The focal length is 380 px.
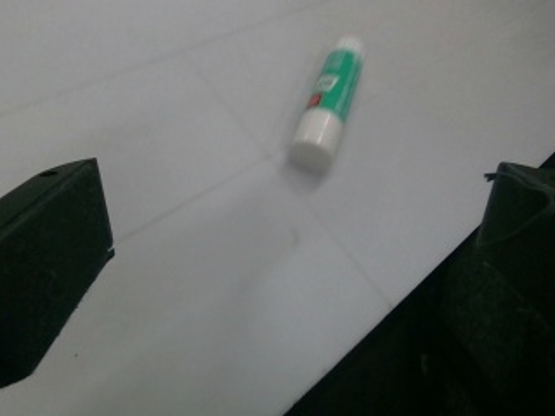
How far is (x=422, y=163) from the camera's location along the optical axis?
0.246 meters

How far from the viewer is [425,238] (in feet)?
0.728

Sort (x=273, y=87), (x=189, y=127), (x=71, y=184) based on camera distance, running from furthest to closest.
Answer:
(x=273, y=87) > (x=189, y=127) > (x=71, y=184)

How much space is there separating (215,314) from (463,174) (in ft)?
0.610

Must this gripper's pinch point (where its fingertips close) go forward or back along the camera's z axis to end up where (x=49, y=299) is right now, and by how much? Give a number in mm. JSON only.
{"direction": "back", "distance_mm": 40}

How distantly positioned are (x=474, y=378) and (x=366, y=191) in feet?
0.412

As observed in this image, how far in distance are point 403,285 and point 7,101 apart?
0.232m

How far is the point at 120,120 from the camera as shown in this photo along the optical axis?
20.6 cm

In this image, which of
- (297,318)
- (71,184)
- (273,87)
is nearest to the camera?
(71,184)

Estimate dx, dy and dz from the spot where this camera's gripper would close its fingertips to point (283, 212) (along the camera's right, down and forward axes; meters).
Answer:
(0.001, 0.007, 0.098)

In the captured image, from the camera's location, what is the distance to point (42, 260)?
0.217ft

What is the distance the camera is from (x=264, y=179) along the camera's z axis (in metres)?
0.212

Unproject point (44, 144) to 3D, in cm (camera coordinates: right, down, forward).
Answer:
(-11.9, -3.2, 18.9)

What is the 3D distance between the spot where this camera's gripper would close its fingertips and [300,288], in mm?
94

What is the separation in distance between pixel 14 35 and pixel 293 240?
19.9cm

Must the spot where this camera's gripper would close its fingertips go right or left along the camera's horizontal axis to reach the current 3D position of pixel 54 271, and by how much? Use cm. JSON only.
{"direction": "left", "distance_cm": 4.4}

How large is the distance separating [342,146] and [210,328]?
0.440 feet

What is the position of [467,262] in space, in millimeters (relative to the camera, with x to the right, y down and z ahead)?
(118, 34, 236)

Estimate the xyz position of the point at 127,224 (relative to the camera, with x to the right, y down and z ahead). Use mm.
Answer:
(-73, 8, 181)

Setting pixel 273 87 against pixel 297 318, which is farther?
pixel 273 87

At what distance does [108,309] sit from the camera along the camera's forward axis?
0.535 ft

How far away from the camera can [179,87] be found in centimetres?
22.5

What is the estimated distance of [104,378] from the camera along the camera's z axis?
151mm

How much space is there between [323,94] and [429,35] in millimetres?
153

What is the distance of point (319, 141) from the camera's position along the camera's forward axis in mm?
203

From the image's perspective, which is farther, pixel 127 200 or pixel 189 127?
pixel 189 127

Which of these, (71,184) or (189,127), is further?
(189,127)
